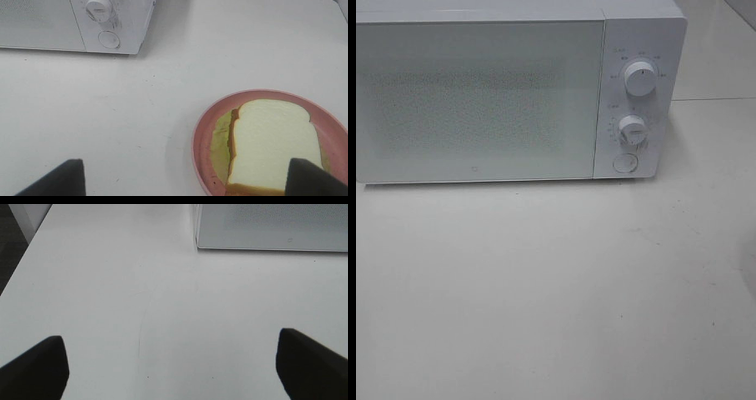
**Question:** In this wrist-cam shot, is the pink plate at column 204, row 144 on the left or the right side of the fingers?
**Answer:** right

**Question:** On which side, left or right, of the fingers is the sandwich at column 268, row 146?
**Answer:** right

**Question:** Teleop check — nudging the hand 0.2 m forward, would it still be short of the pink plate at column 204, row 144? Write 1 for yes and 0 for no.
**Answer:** 1

